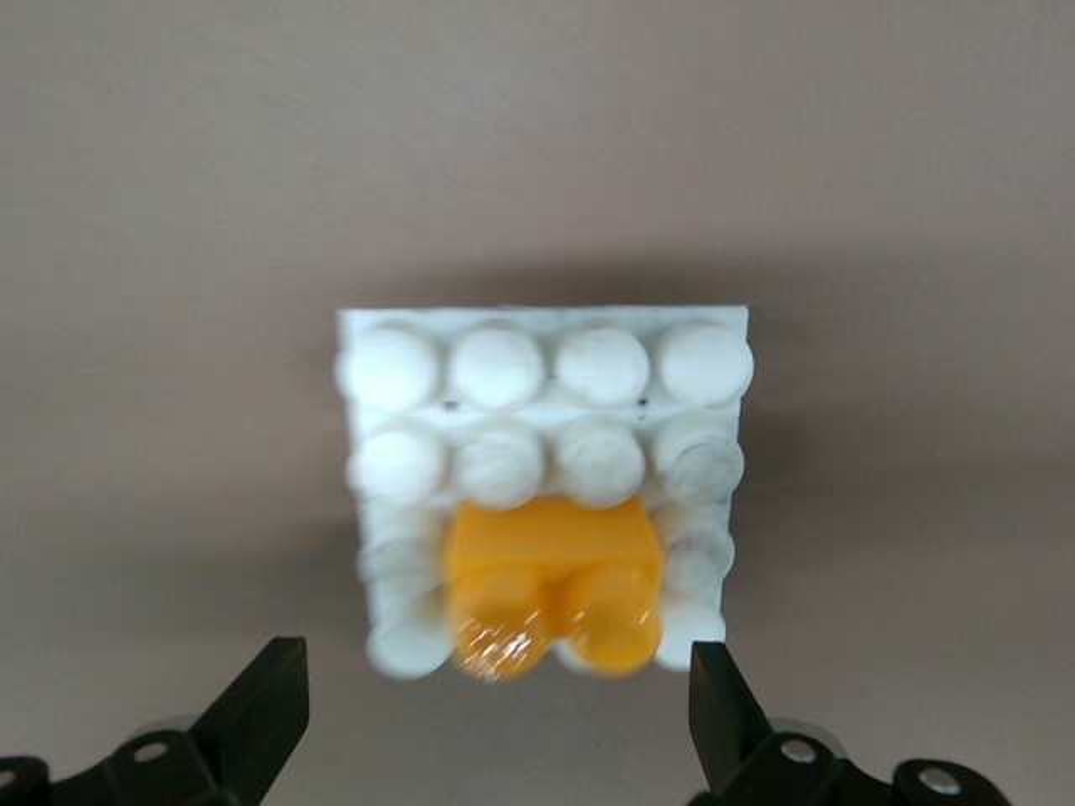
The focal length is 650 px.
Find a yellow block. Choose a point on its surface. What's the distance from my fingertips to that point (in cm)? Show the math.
Where the fingertips would meet: at (501, 656), depth ≈ 16.4 cm
Yellow block: at (548, 561), depth ≈ 18.9 cm
Forward = object depth − fingertip depth = 18.9 − 16.4 = 2.5 cm
Right of the fingertips ≈ 1.2 cm
Down from the fingertips ≈ -1.8 cm
Total distance = √(forward² + right² + down²) = √(2.5² + 1.2² + (-1.8)²) = 3.3 cm
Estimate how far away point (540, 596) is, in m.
0.184
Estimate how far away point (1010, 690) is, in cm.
26.7
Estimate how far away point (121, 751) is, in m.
0.104
